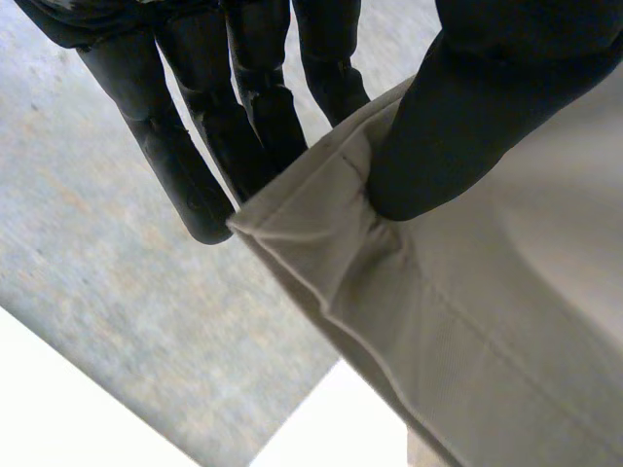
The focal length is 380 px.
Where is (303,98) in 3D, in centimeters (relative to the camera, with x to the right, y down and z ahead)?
(-1.8, -27.6, 76.3)

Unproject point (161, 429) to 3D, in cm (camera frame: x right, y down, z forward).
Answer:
(-28.8, 36.8, 72.2)

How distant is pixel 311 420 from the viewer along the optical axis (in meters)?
0.689

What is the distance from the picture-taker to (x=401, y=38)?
2.612ft

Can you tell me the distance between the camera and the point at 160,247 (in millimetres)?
720

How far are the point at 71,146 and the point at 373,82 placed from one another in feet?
1.954

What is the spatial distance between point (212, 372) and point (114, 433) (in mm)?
189

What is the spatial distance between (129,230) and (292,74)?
43.6cm

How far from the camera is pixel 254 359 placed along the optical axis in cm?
75.0

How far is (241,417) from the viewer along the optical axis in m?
0.747

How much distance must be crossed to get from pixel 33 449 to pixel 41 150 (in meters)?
0.498

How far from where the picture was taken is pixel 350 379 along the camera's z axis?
2.242ft

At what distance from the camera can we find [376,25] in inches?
30.97

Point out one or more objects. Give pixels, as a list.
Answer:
- cloth [467,322]

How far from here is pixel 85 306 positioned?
2.297 ft
